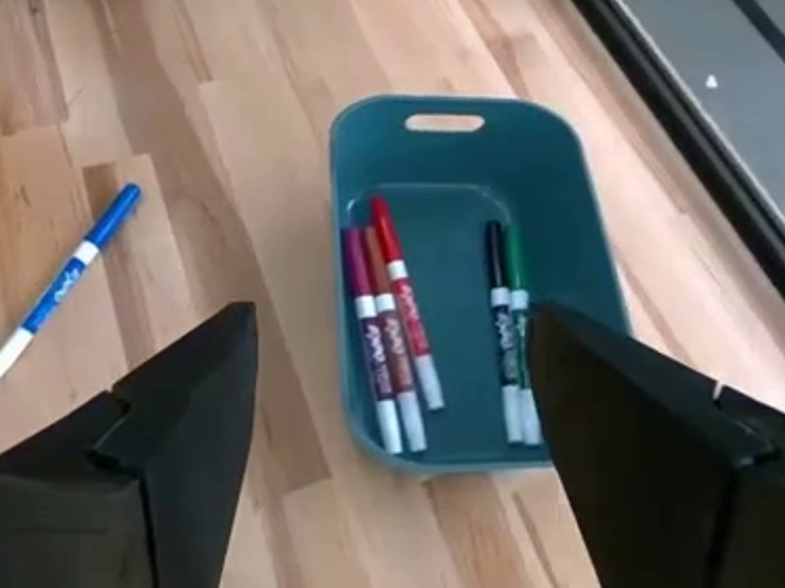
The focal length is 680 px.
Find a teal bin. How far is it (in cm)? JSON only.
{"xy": [471, 169], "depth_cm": 44.1}
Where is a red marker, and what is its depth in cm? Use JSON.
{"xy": [404, 295], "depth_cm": 40.4}
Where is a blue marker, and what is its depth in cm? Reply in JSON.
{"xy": [105, 227], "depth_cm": 40.8}
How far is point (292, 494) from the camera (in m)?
0.355
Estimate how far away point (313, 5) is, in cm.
53.2
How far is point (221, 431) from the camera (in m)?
0.082
